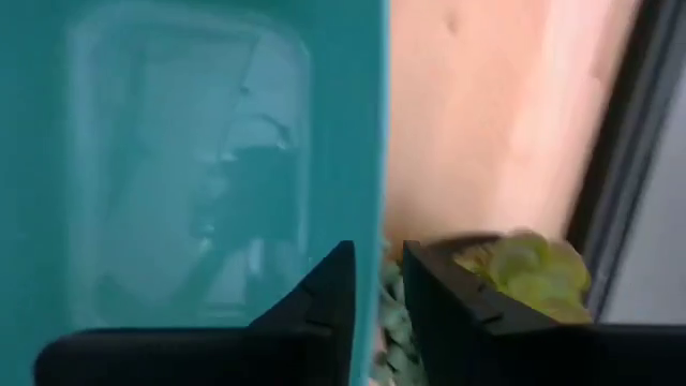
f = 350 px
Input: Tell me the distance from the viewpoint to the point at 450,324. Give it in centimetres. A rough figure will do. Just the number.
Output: 7
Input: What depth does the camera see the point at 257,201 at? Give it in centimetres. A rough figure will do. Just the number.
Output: 19
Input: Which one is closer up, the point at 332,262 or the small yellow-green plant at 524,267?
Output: point at 332,262
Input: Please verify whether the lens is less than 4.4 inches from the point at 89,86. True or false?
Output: False.
